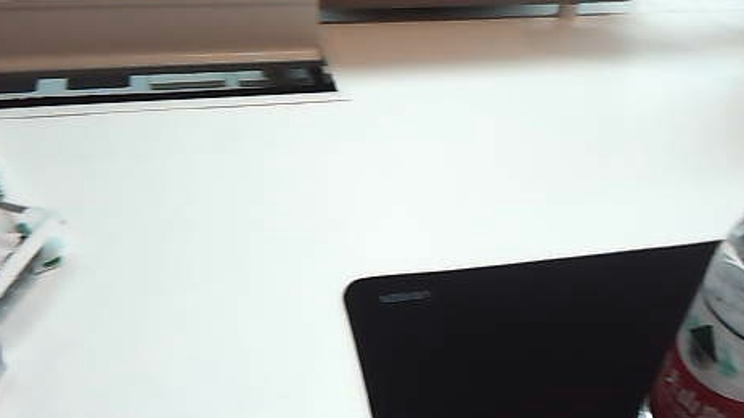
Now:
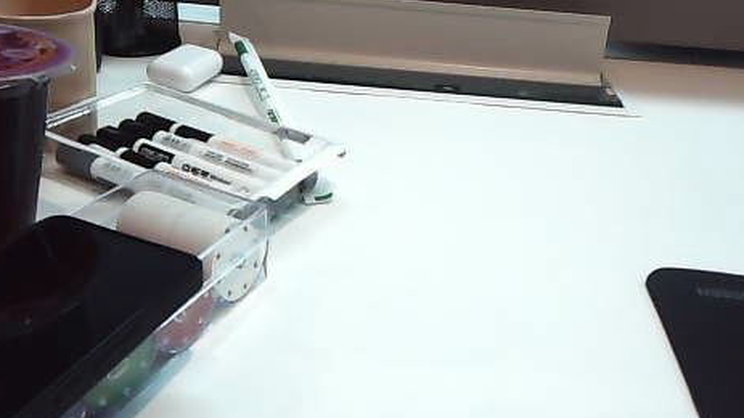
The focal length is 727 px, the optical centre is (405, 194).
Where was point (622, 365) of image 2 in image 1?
[319, 384]
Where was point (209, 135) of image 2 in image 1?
out of view
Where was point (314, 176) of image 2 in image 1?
[37, 253]
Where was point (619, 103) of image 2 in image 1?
[332, 86]
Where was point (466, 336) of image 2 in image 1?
[193, 388]
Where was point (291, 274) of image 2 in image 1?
[30, 359]
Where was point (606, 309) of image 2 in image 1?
[309, 330]
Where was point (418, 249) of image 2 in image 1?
[149, 303]
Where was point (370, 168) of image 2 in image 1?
[97, 212]
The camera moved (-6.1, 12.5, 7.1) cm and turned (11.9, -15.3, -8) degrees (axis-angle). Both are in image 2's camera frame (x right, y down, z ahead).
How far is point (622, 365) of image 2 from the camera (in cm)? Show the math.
In image 1: (319, 384)
Lens distortion: small
Without the rotation = (319, 384) rotated by (-11.9, 15.3, 8) degrees = (476, 556)
Parallax in y = 556 - 365 = 191 px
Pixels from centre = 556 - 194 = 362 px
Depth = (focal length * move down - pixels from centre * move ahead) / parallax = (727 * 12.5 - 362 * 7.1) / 191 = (9087.5 - 2570.2) / 191 = 6517.3 / 191 = 34.1 cm
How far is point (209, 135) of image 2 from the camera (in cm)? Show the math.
In image 1: out of view, so can't triangulate
Depth ≈ 47.5 cm
